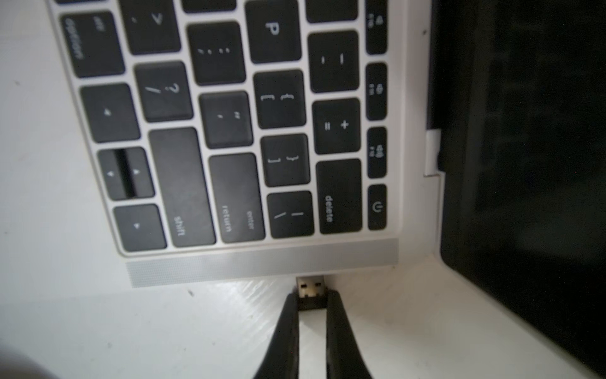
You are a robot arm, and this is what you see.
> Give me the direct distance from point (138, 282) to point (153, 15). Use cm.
8.8 cm.
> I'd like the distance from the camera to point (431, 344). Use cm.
10.6 cm.
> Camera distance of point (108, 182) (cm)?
7.3 cm.
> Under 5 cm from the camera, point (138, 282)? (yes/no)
No.
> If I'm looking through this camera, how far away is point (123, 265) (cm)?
8.1 cm.
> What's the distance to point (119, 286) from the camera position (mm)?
84 mm.
